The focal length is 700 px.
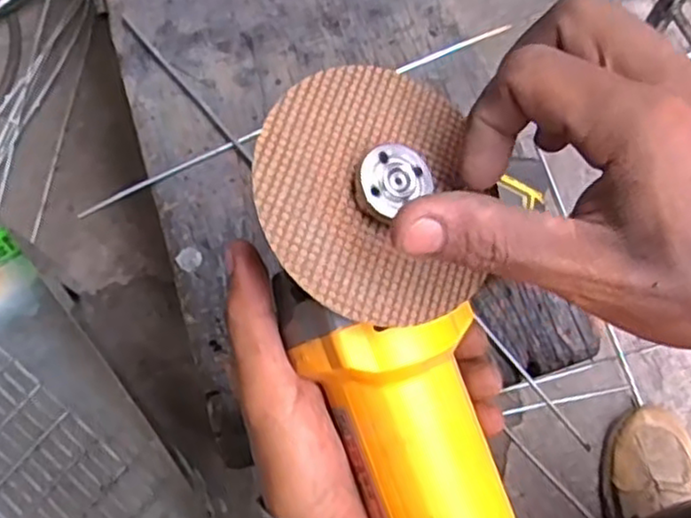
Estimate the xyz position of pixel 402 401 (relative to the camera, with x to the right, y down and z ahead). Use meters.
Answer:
(0.022, 0.055, 0.269)

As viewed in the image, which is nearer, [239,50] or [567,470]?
[239,50]

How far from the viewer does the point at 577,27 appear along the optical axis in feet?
0.754

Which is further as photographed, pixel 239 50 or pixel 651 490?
pixel 651 490

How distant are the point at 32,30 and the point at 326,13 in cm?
61.9

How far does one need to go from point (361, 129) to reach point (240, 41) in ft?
0.890

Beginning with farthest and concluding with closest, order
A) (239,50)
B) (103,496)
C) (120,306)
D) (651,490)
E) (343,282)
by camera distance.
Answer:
(120,306), (651,490), (103,496), (239,50), (343,282)

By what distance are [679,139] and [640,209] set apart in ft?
0.072

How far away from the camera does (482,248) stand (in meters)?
0.214

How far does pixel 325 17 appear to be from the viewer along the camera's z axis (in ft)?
1.664

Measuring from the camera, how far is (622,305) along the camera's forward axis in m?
0.215

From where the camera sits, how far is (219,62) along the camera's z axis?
0.493 meters

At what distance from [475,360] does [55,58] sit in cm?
84.1

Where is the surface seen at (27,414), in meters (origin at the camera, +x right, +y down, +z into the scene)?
(-0.290, 0.142, 0.635)

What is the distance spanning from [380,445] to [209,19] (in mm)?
356

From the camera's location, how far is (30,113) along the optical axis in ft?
2.999

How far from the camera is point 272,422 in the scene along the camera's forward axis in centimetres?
26.8

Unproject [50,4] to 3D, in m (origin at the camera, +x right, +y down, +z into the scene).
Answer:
(-0.403, -0.347, 0.951)

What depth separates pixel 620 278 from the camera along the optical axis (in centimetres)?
21.1

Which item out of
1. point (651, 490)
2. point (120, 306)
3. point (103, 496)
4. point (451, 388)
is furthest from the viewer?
point (120, 306)

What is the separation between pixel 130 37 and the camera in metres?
0.496

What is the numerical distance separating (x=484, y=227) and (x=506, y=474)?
648 mm

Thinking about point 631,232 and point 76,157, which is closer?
point 631,232
